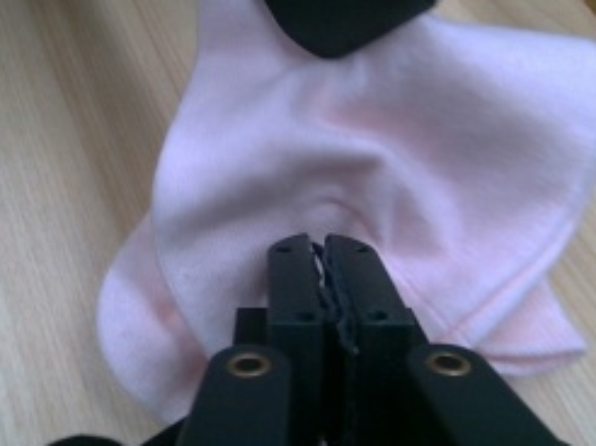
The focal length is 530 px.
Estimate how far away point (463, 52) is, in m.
0.080
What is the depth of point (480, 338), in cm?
9.8
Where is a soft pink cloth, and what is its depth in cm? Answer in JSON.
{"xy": [417, 146], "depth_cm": 8.9}
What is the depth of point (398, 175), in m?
0.089
